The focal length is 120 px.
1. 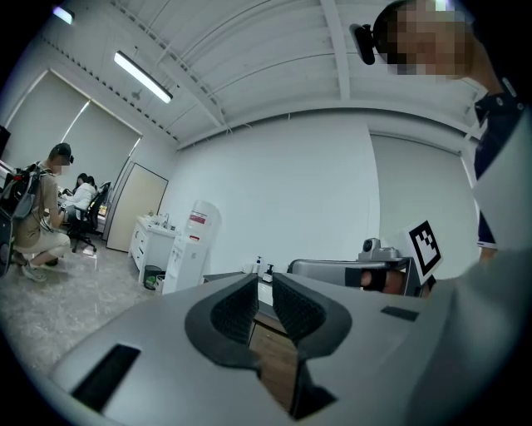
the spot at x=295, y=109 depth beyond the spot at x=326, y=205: 0.39 m
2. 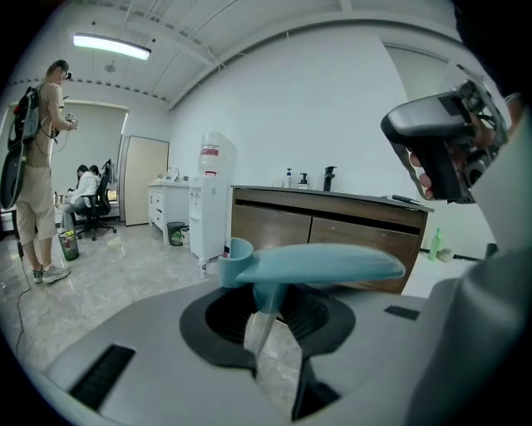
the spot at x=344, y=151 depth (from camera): 0.73 m
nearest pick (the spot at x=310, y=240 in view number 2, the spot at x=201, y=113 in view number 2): the spot at x=310, y=240 in view number 2
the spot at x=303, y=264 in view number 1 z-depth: 0.14 m
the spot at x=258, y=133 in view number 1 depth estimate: 1.73 m
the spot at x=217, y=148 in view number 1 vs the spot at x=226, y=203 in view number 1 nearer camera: the spot at x=226, y=203 in view number 1
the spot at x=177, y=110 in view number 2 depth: 2.16 m
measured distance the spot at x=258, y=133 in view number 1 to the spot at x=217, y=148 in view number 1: 0.86 m
